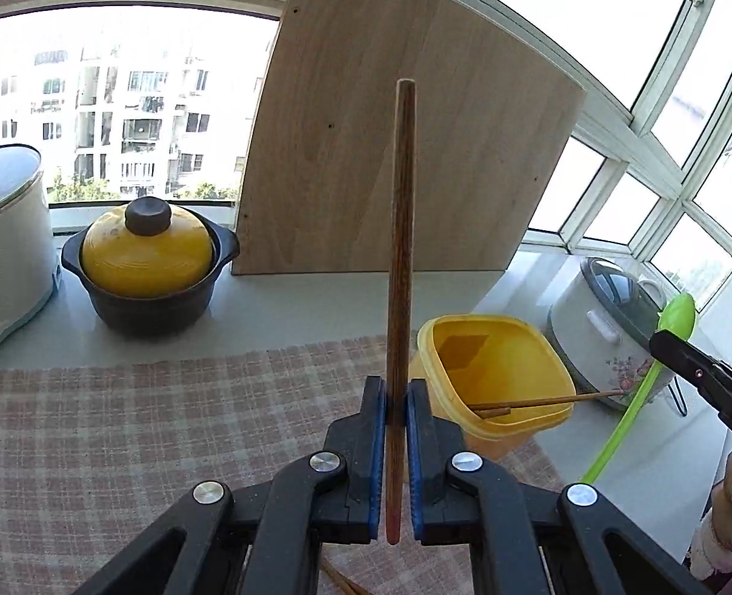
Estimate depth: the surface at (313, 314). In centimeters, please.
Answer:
Approximately 46.5 cm
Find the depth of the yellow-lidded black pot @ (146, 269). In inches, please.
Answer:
Approximately 11.9 in
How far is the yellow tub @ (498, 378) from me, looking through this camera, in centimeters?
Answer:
Approximately 36.5 cm
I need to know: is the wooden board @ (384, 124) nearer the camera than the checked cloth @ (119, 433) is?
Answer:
No
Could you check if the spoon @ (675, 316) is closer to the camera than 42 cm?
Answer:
Yes
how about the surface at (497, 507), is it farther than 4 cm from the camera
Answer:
Yes
